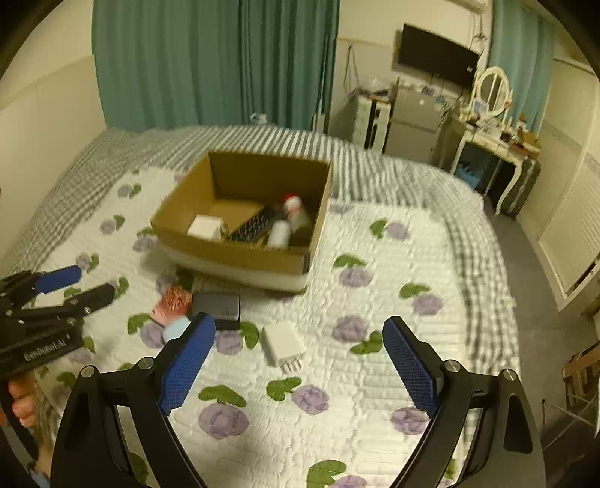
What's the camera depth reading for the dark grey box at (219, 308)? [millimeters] 282
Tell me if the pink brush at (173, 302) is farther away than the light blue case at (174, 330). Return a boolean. true
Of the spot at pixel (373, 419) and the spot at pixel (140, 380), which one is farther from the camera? spot at pixel (373, 419)
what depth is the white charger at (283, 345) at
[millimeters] 262
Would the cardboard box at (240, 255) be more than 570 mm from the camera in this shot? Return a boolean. false
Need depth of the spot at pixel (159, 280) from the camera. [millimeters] 322
